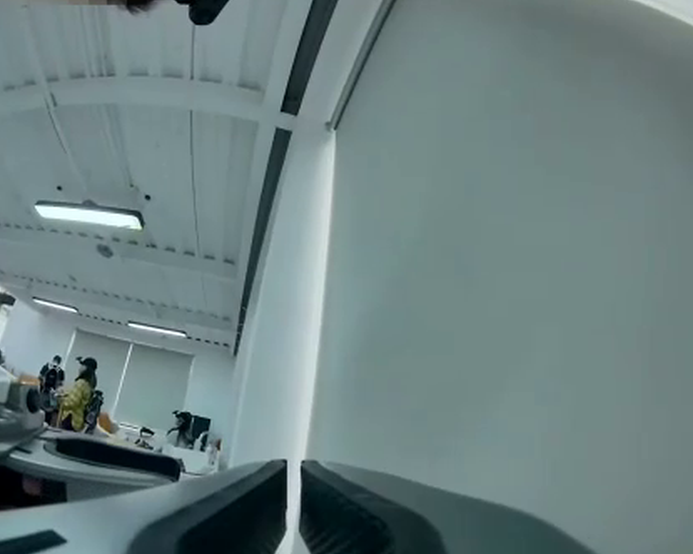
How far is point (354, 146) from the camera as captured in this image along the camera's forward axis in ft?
2.569

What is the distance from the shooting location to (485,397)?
0.631 ft

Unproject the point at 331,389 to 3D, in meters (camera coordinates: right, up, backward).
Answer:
(-0.025, -0.225, -0.471)

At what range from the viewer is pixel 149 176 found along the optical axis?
5.075 feet

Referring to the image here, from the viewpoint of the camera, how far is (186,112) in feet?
4.071

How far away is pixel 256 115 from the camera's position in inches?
46.08

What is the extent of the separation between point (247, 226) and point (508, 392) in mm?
1955

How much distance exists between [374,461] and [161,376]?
569.6cm

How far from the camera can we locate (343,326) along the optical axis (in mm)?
512

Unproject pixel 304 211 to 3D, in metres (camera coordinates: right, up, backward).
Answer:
(-0.132, 0.219, -0.826)

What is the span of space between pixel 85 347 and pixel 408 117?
6.790 metres

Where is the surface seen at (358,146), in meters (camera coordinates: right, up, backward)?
(0.044, 0.392, -0.747)

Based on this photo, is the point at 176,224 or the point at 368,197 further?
the point at 176,224

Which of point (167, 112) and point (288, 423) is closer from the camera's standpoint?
point (288, 423)

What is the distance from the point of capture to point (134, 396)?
3646 mm

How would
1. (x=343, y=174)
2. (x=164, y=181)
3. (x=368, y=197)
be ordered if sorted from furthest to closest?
(x=164, y=181) → (x=343, y=174) → (x=368, y=197)

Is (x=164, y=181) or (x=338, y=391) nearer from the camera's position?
(x=338, y=391)

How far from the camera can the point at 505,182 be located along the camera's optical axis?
0.783ft

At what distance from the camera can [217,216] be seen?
1.974 metres

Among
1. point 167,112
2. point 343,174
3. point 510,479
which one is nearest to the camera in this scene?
point 510,479

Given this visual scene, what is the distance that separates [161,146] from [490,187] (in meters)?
1.946

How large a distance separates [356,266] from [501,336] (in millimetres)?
357

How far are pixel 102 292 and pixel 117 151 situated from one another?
3106 mm
